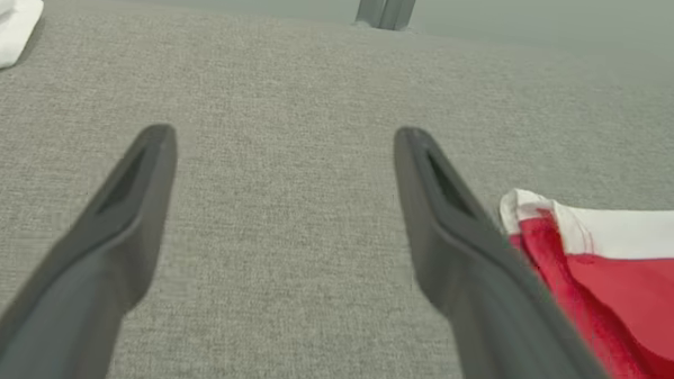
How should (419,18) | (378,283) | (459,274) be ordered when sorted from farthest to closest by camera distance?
(419,18) → (378,283) → (459,274)

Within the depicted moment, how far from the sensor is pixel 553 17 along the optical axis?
76.2cm

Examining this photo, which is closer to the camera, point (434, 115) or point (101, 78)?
point (101, 78)

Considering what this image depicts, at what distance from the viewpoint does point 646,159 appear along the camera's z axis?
345 mm

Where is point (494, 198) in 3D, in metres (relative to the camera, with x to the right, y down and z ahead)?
(0.076, 0.003, 0.284)

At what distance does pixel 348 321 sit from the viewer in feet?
0.705

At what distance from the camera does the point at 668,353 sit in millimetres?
222

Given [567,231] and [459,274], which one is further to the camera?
[567,231]

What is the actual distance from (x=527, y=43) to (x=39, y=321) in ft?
2.648

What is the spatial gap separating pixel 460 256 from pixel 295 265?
150 millimetres

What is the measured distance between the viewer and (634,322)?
0.746 feet

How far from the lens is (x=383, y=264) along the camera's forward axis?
23.8 cm

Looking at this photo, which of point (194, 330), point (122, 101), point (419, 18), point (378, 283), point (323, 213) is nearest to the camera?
point (194, 330)

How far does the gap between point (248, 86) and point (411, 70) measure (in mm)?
121

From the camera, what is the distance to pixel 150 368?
0.185 m

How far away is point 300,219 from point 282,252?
20 millimetres

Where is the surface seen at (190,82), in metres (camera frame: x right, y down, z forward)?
(-0.084, -0.061, 0.305)

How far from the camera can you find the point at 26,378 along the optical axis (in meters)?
0.060

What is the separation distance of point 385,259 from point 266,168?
0.231ft

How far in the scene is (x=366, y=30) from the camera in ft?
1.400

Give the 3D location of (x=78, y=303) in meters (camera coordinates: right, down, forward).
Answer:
(-0.033, 0.015, 0.068)

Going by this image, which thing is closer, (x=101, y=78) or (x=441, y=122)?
(x=101, y=78)

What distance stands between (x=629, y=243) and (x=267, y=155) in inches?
6.58
